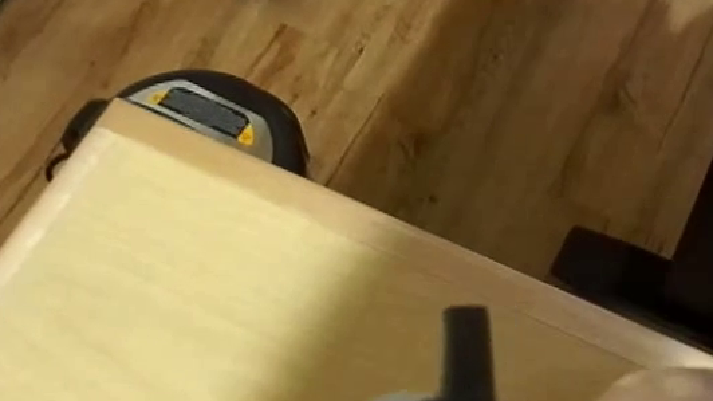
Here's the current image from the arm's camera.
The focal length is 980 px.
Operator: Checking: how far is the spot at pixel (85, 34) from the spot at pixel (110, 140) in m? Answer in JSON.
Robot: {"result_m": 1.135}
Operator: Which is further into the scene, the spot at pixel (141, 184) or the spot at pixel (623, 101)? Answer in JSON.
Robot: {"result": "spot at pixel (623, 101)"}
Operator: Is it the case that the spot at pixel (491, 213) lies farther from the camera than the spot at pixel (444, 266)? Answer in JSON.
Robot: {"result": true}
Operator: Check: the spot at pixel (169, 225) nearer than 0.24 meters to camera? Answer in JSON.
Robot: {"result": false}
